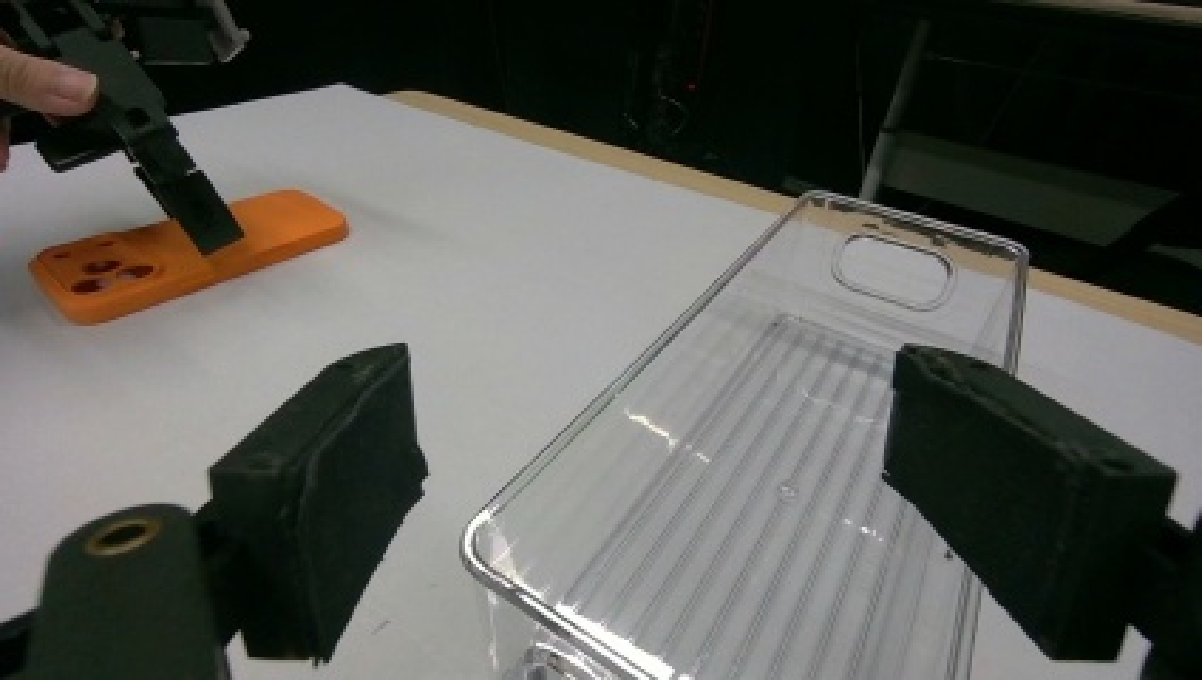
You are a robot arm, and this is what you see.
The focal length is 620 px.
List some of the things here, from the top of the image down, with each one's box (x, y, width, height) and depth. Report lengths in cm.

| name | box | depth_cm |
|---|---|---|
| orange phone case | [28, 190, 321, 133] | 31.5 |
| clear plastic bin | [462, 193, 564, 487] | 23.5 |

